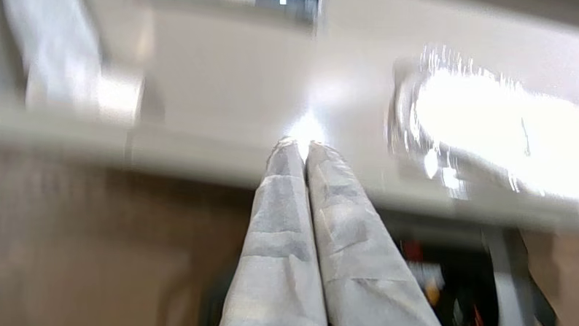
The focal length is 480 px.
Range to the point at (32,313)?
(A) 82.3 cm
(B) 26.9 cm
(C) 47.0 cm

A

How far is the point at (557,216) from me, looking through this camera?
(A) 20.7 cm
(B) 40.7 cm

B

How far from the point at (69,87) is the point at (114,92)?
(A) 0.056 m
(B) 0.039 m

B

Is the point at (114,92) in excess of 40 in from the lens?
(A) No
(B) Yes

A

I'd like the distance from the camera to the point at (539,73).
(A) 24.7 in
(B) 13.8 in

A

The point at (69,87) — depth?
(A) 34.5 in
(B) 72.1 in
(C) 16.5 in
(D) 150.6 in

C

